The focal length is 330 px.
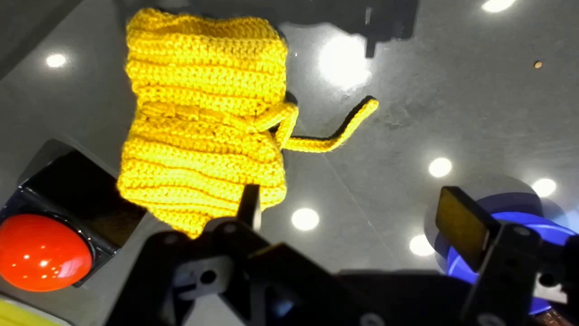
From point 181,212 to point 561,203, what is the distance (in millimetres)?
418

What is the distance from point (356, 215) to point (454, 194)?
24.1 centimetres

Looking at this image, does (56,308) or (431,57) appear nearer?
(431,57)

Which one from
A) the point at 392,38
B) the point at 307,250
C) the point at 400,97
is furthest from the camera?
the point at 307,250

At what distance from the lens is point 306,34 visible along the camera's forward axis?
292 mm

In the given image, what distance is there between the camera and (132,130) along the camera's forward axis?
1.054 ft

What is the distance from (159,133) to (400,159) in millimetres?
240

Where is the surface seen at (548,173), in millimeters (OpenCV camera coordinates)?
(268, 10, 344)

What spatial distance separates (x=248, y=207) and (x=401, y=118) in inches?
9.32

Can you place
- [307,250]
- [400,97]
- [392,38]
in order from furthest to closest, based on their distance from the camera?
1. [307,250]
2. [400,97]
3. [392,38]

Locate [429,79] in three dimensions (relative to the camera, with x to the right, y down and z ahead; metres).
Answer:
(0.128, -0.078, 0.305)

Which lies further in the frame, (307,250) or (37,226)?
(307,250)

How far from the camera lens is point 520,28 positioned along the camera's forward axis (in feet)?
0.917

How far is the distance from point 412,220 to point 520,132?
0.459 ft

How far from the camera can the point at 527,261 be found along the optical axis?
9.1 centimetres

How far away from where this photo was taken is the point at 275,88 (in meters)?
0.299

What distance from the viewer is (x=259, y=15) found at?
287mm

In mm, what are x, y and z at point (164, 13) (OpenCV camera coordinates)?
(-108, -130, 286)

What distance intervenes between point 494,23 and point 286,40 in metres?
0.176

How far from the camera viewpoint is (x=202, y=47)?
11.11 inches

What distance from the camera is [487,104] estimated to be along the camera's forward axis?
31.3 cm

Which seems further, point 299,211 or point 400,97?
point 299,211

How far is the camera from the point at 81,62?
12.53 inches
